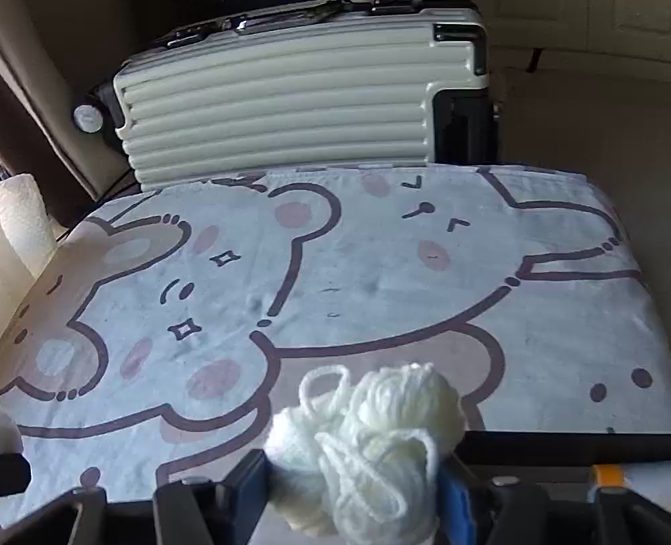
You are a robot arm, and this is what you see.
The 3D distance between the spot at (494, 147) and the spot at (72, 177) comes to 23.4 inches.
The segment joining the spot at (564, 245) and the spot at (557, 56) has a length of 40.5 inches.
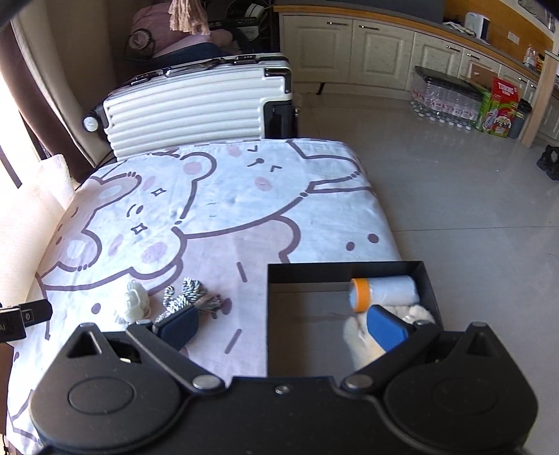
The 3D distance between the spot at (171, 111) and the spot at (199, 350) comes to 20.2 inches.
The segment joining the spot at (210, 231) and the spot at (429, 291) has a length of 13.3 inches.
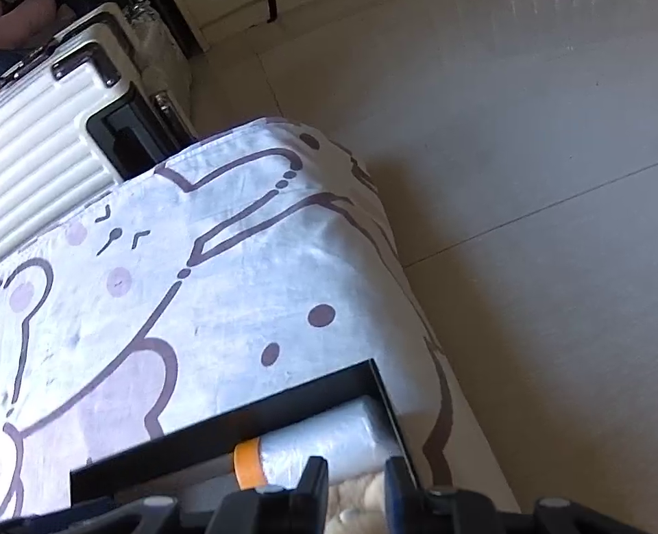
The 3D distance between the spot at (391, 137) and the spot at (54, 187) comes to 19.0 inches.
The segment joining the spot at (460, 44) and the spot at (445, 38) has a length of 1.7 inches.
